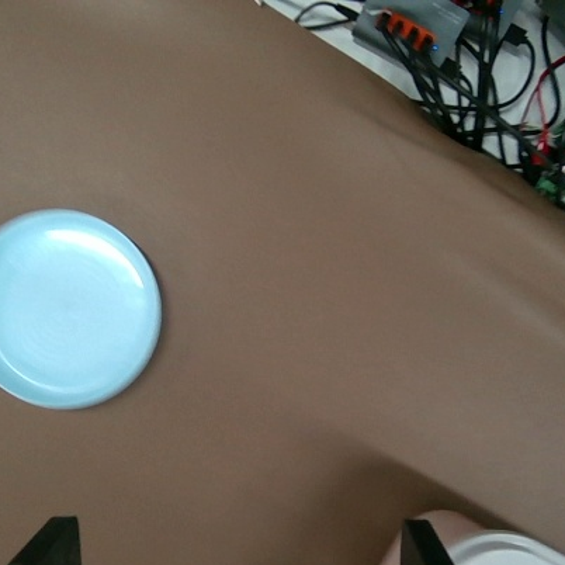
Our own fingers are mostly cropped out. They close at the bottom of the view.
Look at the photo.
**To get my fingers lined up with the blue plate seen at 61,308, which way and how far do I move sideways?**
left by 19.6 cm

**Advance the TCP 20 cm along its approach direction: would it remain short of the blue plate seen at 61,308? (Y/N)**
Y

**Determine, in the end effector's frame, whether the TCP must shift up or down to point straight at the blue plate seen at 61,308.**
up

